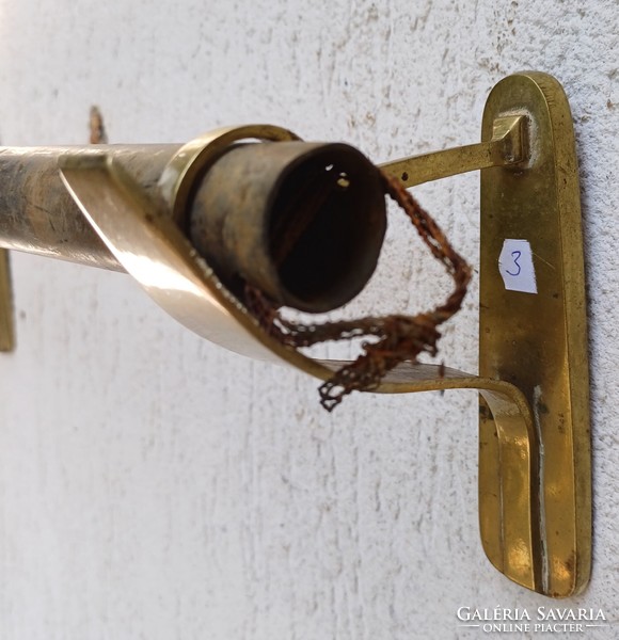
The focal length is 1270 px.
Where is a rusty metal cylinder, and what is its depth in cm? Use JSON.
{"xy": [291, 221], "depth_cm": 36.3}
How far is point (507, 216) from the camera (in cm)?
45.9
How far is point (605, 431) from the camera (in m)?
0.455
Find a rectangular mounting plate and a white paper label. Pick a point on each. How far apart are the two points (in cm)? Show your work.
Rectangular mounting plate: at (535, 337), depth ≈ 45.5 cm
White paper label: at (518, 267), depth ≈ 45.8 cm
Difference in the image plane ≈ 2.6 cm
Depth difference = 45.8 − 45.5 = 0.3 cm
Straight-line distance = √(difference in the image plane² + depth difference²) = √(2.6² + 0.3²) = 2.6 cm
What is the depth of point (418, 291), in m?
0.530
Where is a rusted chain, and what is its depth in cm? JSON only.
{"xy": [386, 328], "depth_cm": 34.9}
